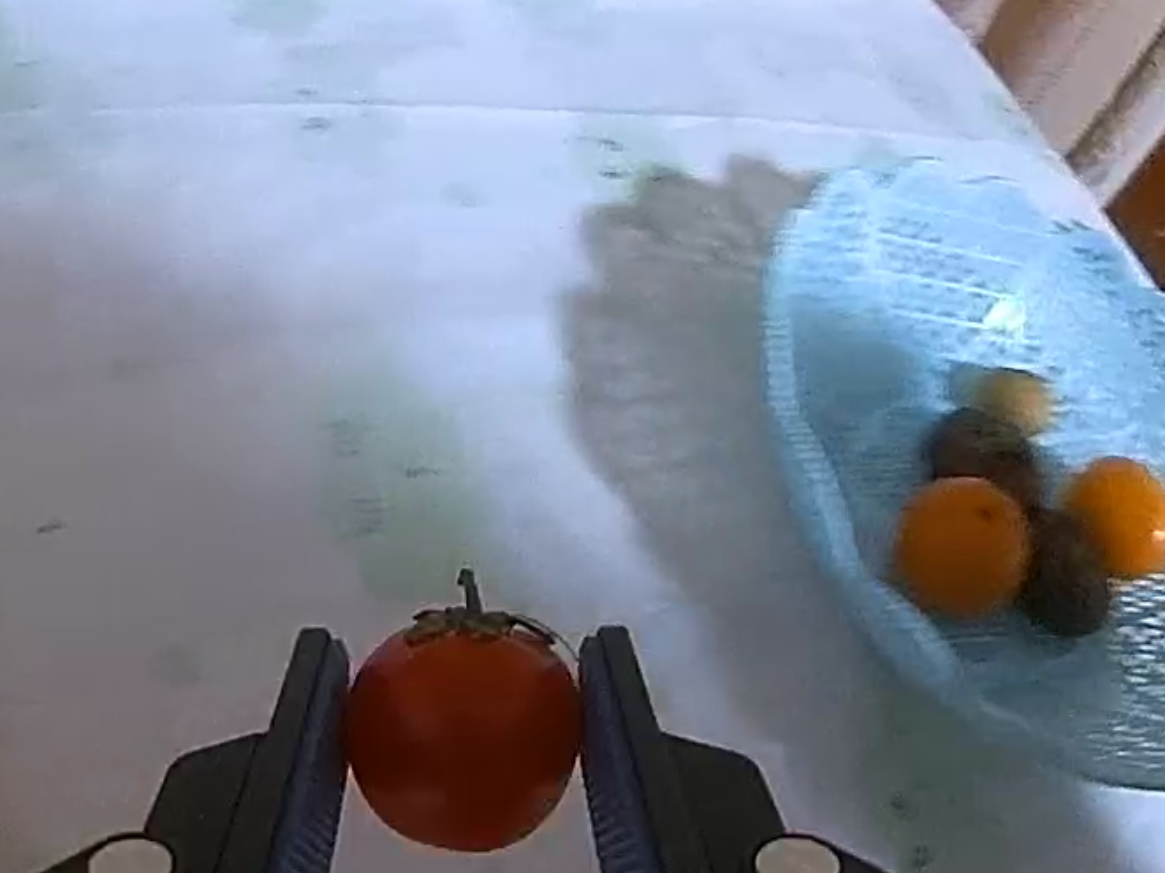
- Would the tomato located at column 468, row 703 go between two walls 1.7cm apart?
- No.
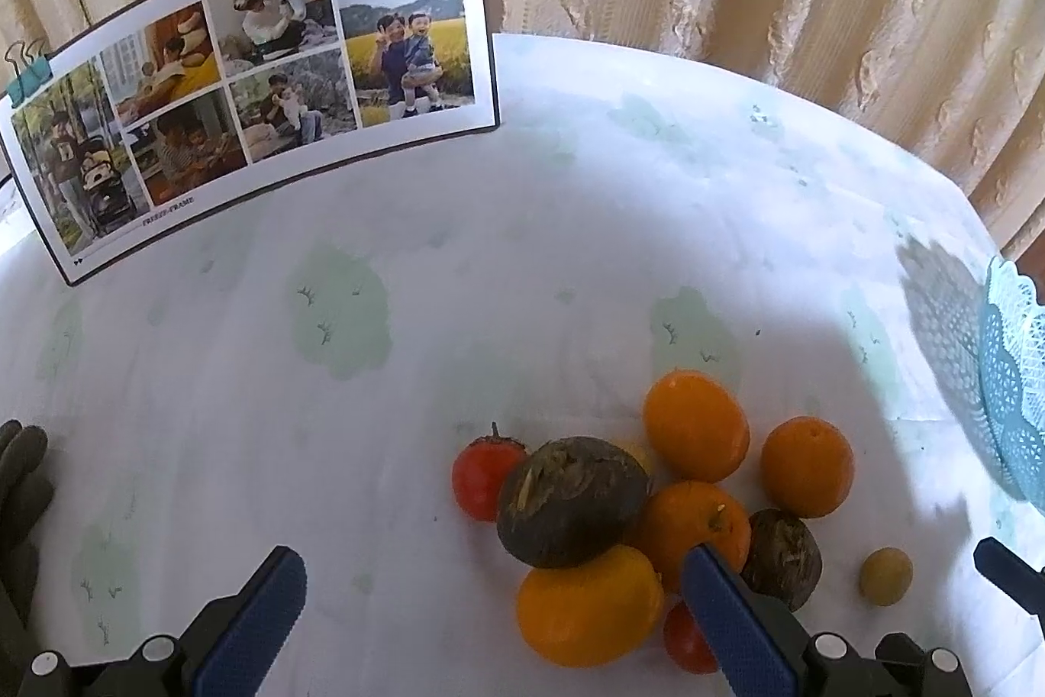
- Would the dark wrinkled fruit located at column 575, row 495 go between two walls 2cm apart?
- No.
